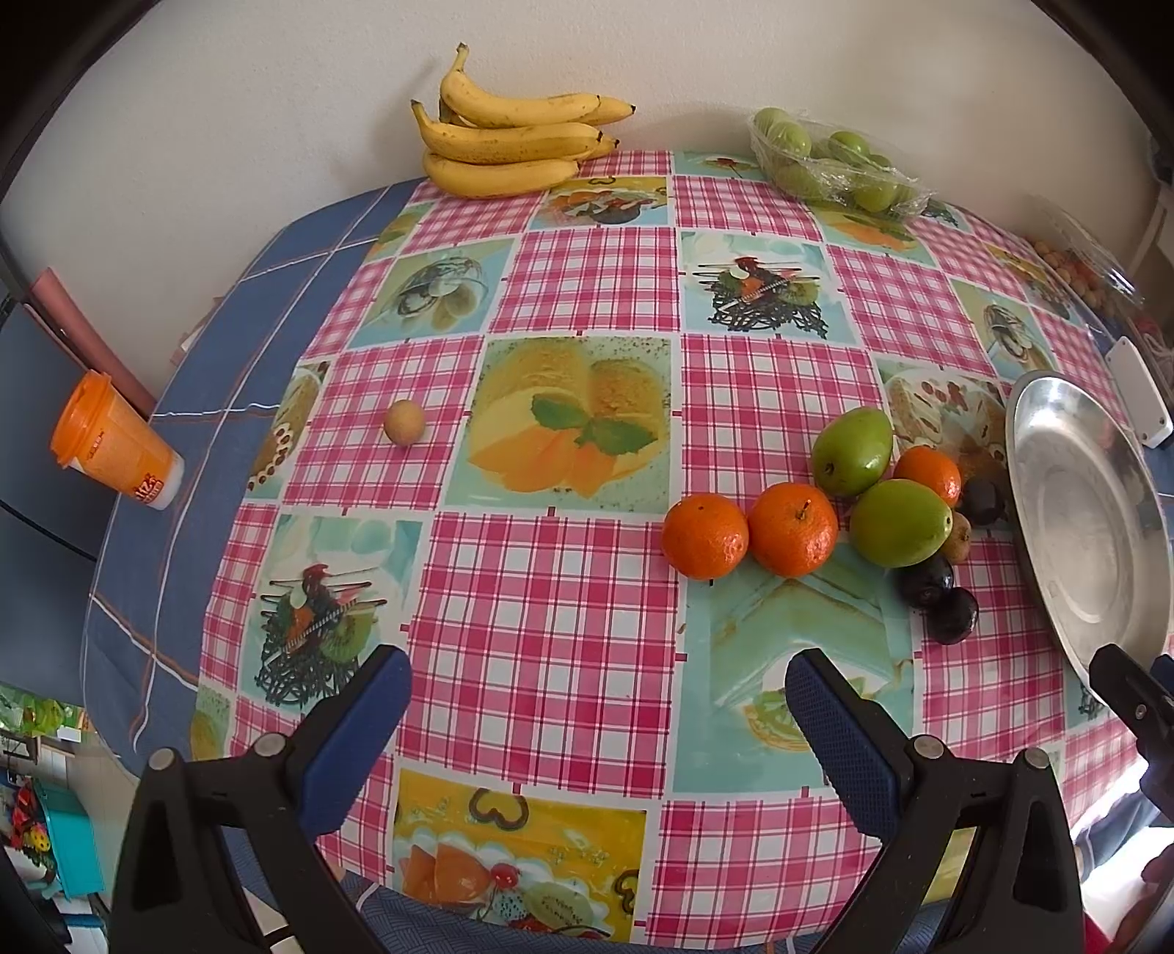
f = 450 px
If this photo were printed on clear film and viewed from the back, would the green fruit at <899, 525> be on the left or right of the orange at <706, 534>?
left
To set a cup at the far right of the pair in the image, next to which object should it go, the orange at <706, 534> or the green fruit at <899, 525>?
the green fruit
